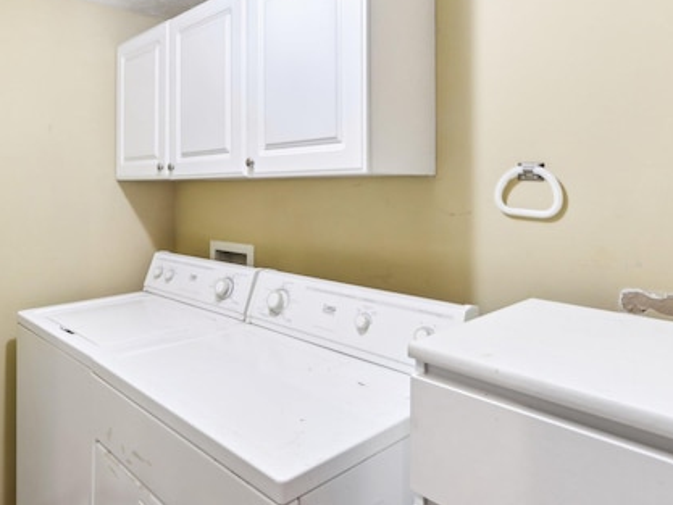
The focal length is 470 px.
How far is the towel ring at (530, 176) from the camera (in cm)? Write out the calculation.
Edge pixels: (493, 193), (565, 193)
Actual size ≈ 19.3 cm
Size in pixels = 565 − 493 = 72 px
Distance = focal length × actual size ÷ size in pixels = 470 × 19.3 ÷ 72 = 126.0 cm
